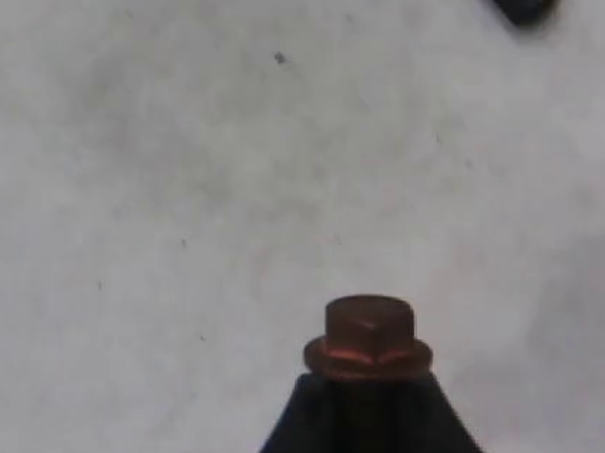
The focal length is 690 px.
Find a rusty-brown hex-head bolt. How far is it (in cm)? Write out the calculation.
Location: (367, 344)
Endpoints: (367, 295), (367, 379)
Span in the image = 379 - 295 = 84 px
Real span ~ 1.3 cm
Distance from the camera = focal length * real span / span in the image = 690 * 1.3 / 84 = 10.7 cm
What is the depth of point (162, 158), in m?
0.234
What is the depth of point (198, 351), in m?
0.228
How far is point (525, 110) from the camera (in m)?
0.225
